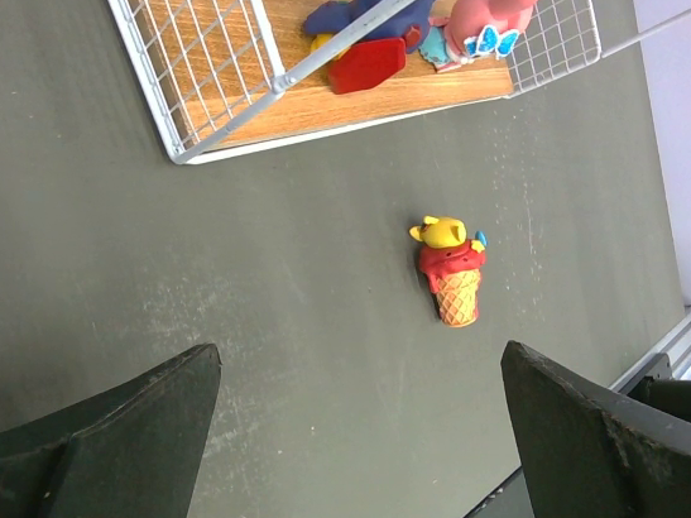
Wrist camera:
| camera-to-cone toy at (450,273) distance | 29 centimetres |
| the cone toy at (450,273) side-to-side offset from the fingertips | 5 centimetres right |
